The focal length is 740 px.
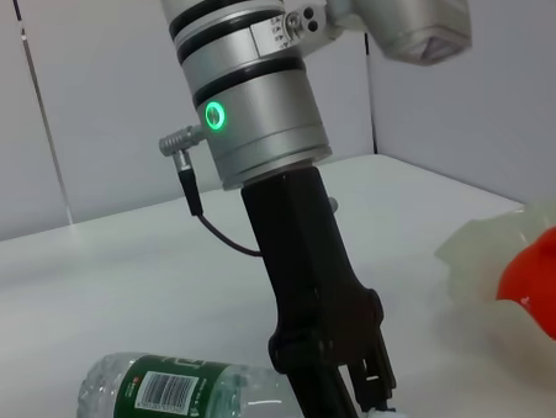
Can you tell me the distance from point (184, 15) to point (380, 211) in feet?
1.589

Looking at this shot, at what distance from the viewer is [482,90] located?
77.3 centimetres

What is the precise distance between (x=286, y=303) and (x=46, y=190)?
2.013ft

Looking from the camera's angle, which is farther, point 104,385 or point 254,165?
point 104,385

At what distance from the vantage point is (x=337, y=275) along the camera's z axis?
0.340 m

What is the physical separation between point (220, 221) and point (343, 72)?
28.5cm

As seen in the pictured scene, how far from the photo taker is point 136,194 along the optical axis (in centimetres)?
92.3

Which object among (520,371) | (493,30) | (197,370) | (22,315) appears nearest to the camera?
(197,370)

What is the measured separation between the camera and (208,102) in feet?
1.122

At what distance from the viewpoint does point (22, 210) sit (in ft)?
2.883

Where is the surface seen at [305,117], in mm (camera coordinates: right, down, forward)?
(12, -41, 341)

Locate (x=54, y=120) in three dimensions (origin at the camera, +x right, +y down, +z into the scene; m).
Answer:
(-0.259, -0.103, 0.863)

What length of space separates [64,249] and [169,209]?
0.146 meters

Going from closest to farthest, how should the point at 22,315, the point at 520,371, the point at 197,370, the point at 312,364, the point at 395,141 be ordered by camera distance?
the point at 312,364
the point at 197,370
the point at 520,371
the point at 22,315
the point at 395,141

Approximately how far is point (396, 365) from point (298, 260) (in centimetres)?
19.0

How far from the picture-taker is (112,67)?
0.870 meters

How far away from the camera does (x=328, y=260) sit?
1.110 feet

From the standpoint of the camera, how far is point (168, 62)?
2.924 feet

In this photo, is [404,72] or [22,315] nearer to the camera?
[22,315]

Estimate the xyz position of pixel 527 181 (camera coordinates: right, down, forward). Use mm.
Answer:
(241, -26, 743)

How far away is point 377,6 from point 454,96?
52.0 cm

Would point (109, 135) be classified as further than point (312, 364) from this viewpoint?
Yes

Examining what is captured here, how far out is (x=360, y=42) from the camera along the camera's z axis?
97.1 centimetres
